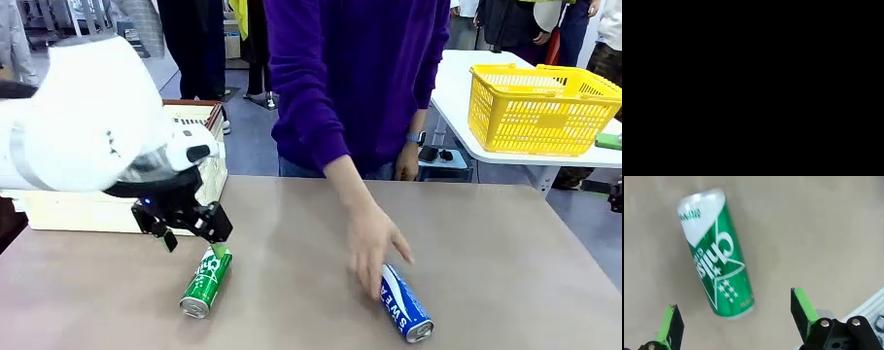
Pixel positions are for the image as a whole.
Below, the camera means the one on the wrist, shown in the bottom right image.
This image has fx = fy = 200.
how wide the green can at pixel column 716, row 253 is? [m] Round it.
0.05 m
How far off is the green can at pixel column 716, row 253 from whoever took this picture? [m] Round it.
0.20 m
